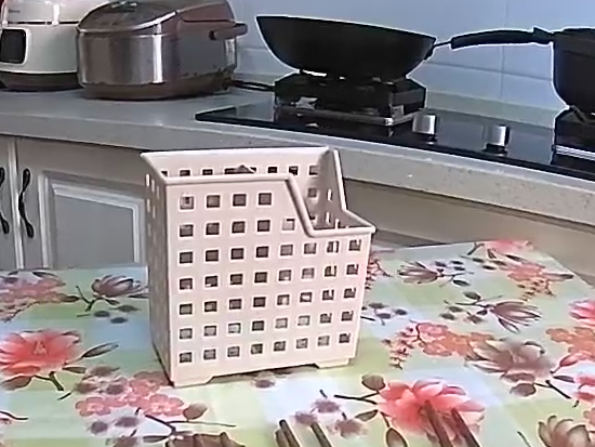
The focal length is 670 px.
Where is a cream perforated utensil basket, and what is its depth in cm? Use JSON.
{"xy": [258, 255], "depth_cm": 44.0}
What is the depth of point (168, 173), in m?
0.480
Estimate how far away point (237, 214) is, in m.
0.424
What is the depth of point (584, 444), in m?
0.393
